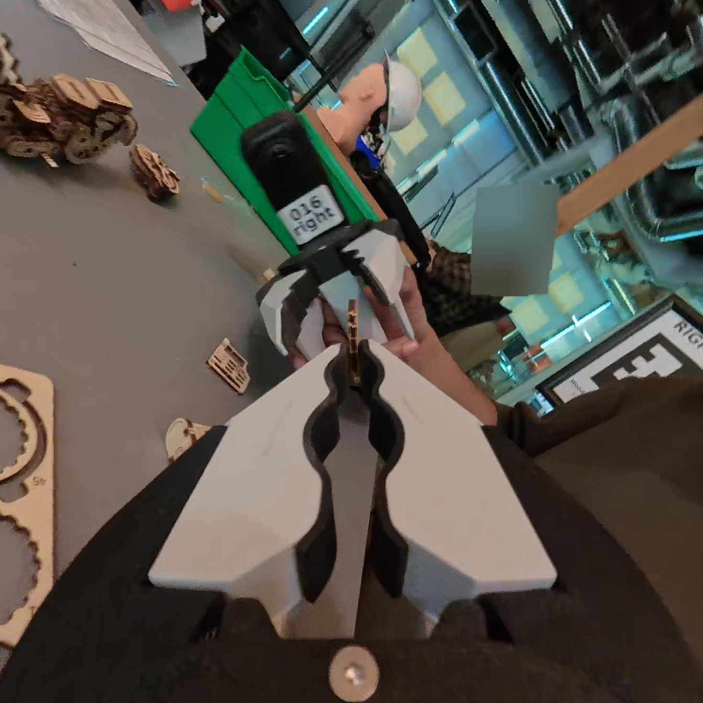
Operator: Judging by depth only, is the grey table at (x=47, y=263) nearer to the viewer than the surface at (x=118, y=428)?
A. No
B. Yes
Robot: A
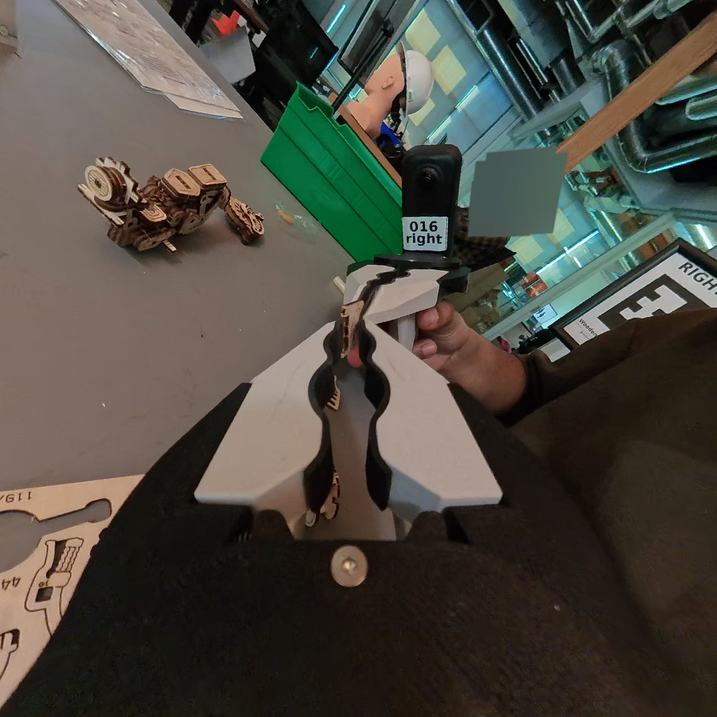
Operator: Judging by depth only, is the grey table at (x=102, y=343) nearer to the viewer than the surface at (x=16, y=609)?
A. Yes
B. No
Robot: B
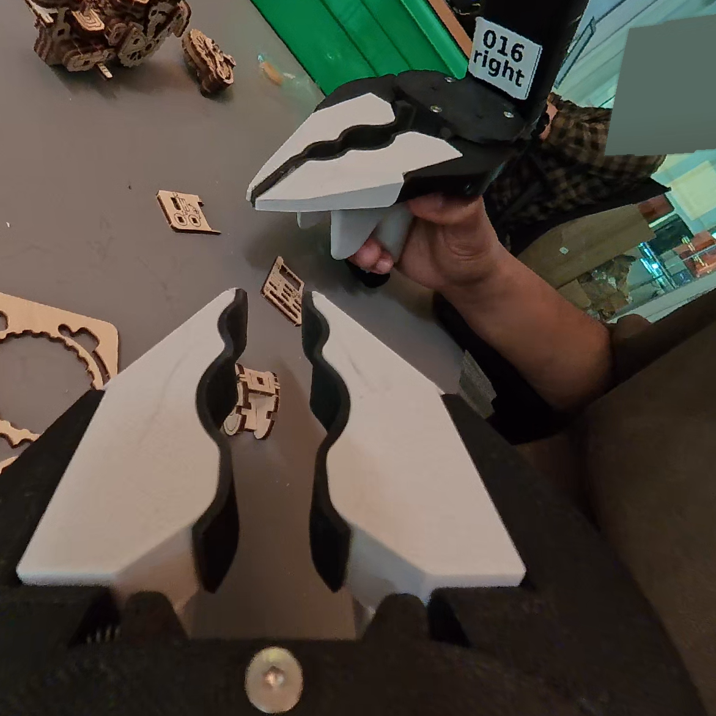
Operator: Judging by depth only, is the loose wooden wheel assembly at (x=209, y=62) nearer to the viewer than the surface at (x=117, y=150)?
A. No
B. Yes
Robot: A
